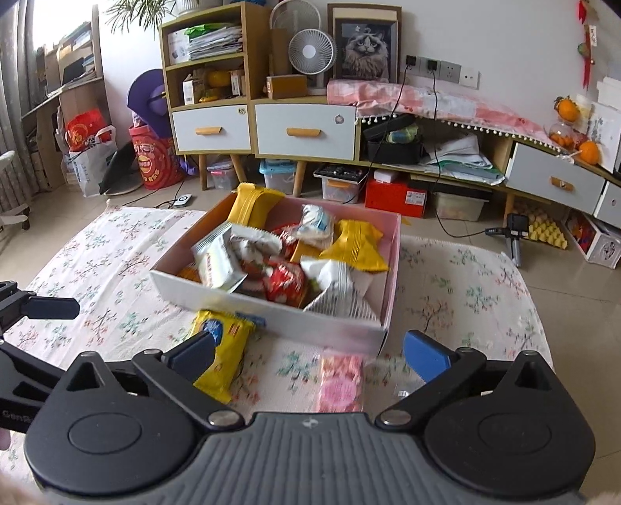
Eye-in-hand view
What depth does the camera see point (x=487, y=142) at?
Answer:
0.909 meters.
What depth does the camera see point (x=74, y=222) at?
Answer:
1.159 meters.
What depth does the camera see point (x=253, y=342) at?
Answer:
0.265 meters.
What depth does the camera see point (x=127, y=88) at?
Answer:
1.248 meters.
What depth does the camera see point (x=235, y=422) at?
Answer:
0.053 meters.
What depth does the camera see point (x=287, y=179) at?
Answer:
1.145 meters.
